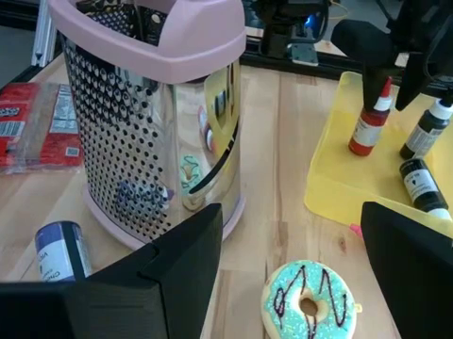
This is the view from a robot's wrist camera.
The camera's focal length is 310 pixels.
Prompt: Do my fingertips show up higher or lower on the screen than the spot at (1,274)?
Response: Higher.

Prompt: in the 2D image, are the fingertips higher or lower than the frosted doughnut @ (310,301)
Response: Higher.

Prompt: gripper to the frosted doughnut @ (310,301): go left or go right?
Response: Right.

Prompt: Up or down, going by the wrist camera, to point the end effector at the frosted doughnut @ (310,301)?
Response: Down.

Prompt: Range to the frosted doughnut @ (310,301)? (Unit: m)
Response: 0.272 m.

